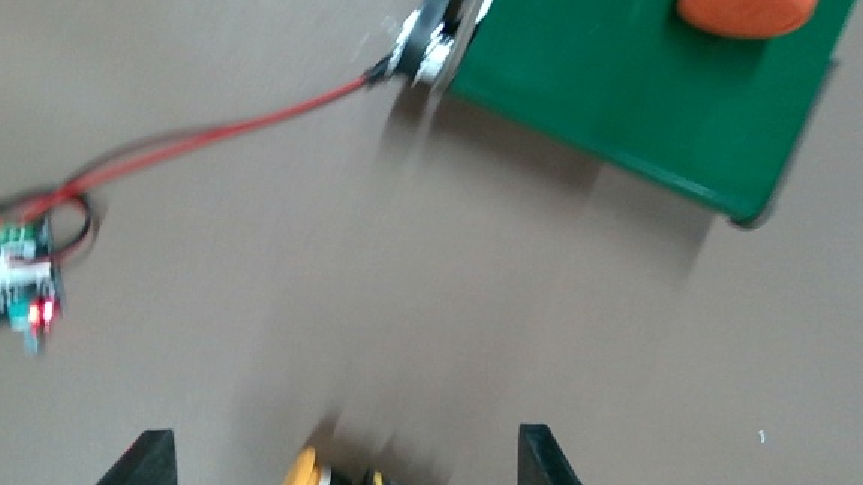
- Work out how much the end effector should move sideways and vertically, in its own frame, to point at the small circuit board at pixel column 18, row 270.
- Left: 178 mm; up: 26 mm.
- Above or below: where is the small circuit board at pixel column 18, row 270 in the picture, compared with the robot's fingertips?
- Above.
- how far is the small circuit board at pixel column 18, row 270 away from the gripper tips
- Around 222 mm.
